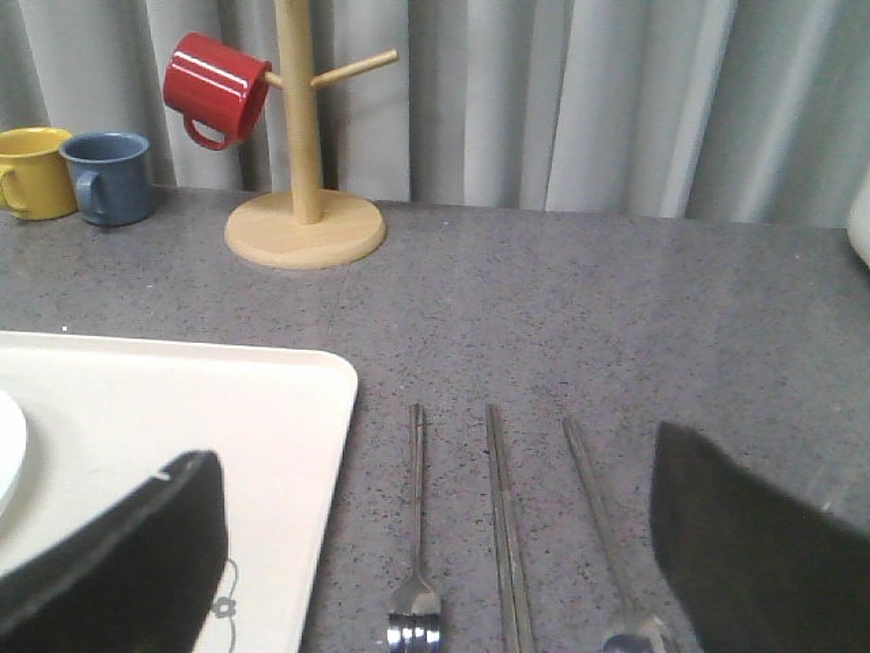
Sweeping the gripper from the image's left edge toward its right edge, which object does it meet first, the silver fork at (415, 604) or the shiny silver utensil at (635, 631)?
the silver fork
Sliding the shiny silver utensil at (635, 631) straight sideways in the image until it meets the silver fork at (415, 604), which direction would it travel: right or left?
left
From the point of view of a person staring straight into this camera, is the tray at (113, 407) toward their right or left?
right
To get the tray at (113, 407) out of the picture by the longest sideways route, do I slide it right or left?
right
